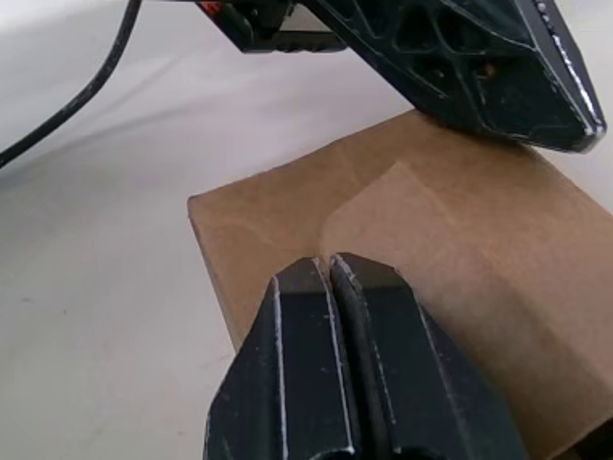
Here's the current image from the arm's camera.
**Answer this for the image: the point at column 300, row 169 closer to the camera than the point at column 491, row 412? Write 1 for yes and 0 for no.**
0

**Find the depth of the point at column 506, row 111. Answer in a sentence.**
In camera coordinates, the point at column 506, row 111 has a depth of 117 millimeters.

**From where this photo was taken, how far away is the point at column 372, row 148? Answer in a sentence.**
Seen from the camera, the point at column 372, row 148 lies at a depth of 127 millimeters.

**Of the point at column 123, row 145 and the point at column 567, row 41, which is a longer way from the camera? Answer in a sentence.**
Comparing the point at column 567, row 41 and the point at column 123, row 145, the more distant object is the point at column 123, row 145.

